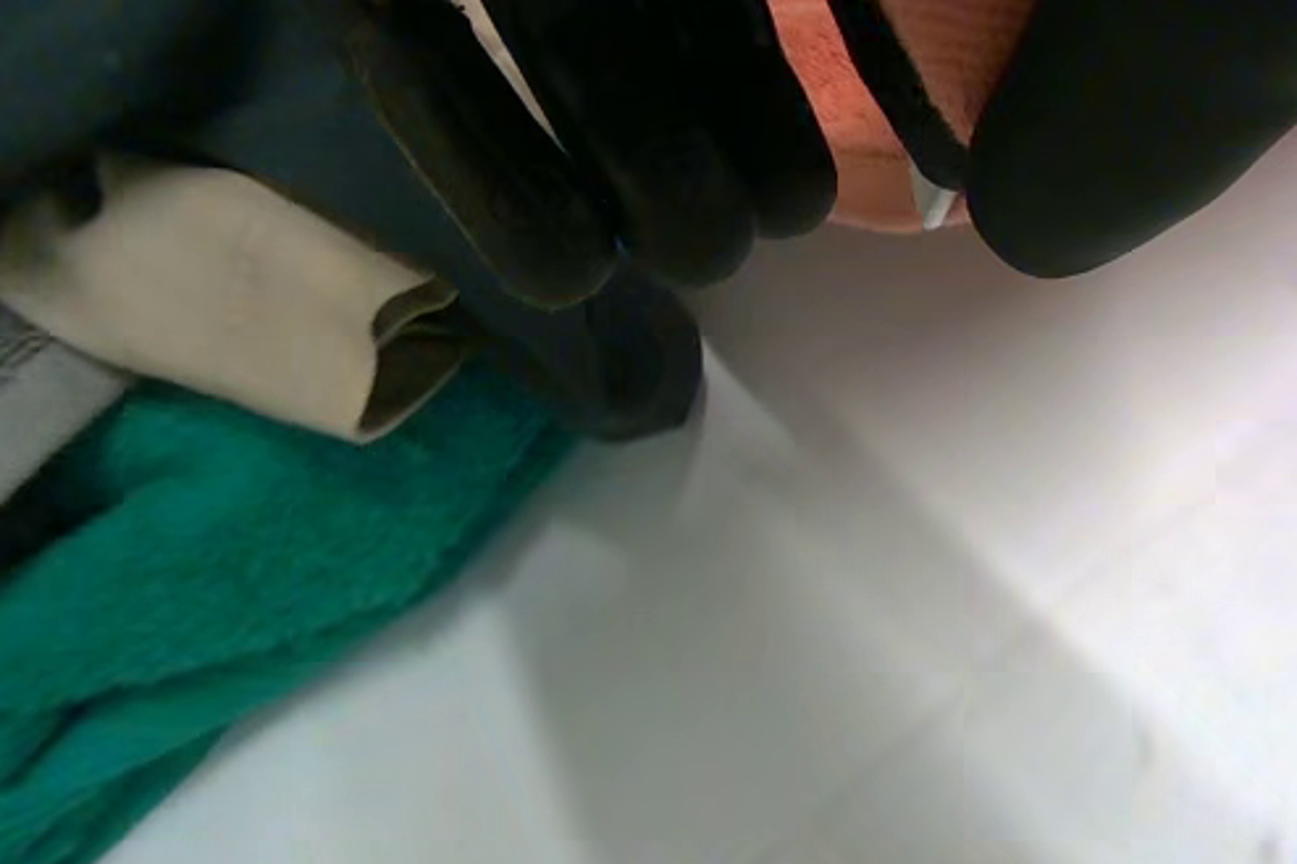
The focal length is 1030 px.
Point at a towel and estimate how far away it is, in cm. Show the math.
Pixel: (203, 282)
Edges: (6, 216), (461, 362)
Size in pixels = √((461 - 6)² + (362 - 216)²) = 478 px
Physical size ≈ 9.7 cm
Distance from the camera = focal length × physical size / size in pixels = 1030 × 9.7 / 478 = 20.9 cm
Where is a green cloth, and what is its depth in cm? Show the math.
Pixel: (245, 544)
Edges: (75, 444), (275, 697)
Size in pixels = √((275 - 75)² + (697 - 444)²) = 323 px
Physical size ≈ 7.1 cm
Distance from the camera = focal length × physical size / size in pixels = 1030 × 7.1 / 323 = 22.6 cm
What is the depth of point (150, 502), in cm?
21.2
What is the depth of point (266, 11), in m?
0.193
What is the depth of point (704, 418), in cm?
25.3
